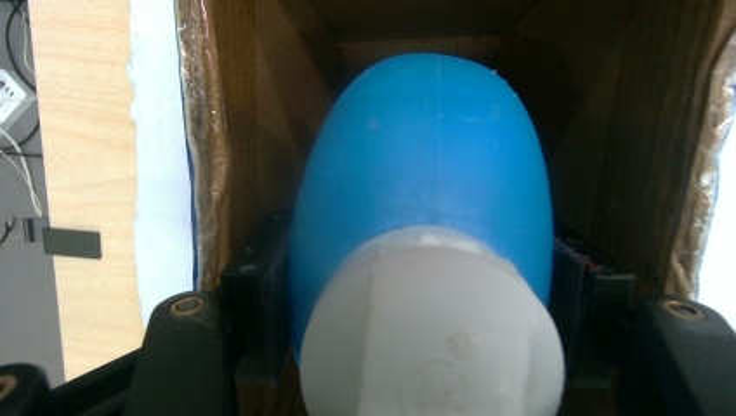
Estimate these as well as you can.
What's the camera's distance to the white cap at pixel (434, 330)? -> 0.054 meters
I need the actual distance from the surface at (103, 80) to the surface at (585, 234), not the on-screen one. -> 0.303 meters
Please determine whether the blue bottle at pixel (426, 156) is closer to the camera than the open cardboard box at pixel (252, 130). -> yes
Work out how far the surface at (585, 234) is from the camera's viewpoint. -> 0.087 meters
